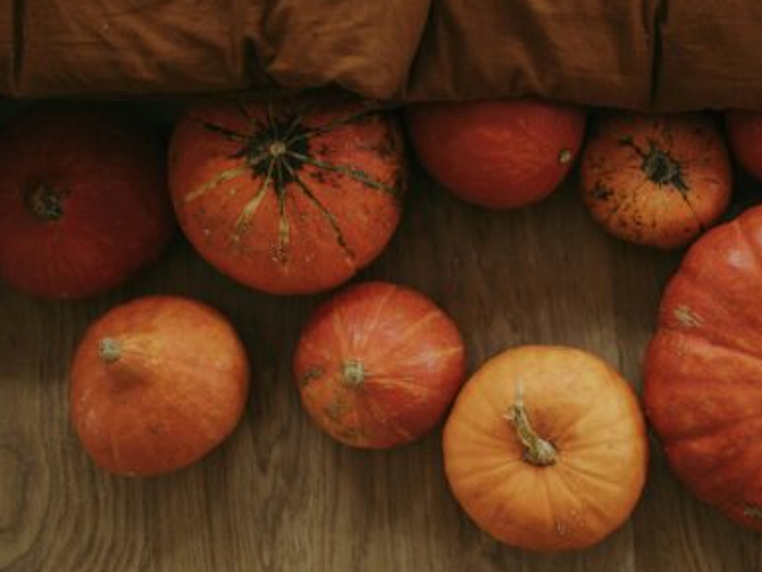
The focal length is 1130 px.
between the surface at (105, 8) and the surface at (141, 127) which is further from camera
the surface at (141, 127)
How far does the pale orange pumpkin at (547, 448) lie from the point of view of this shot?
around 95.6 centimeters
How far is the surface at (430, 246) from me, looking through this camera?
around 110.5 centimeters
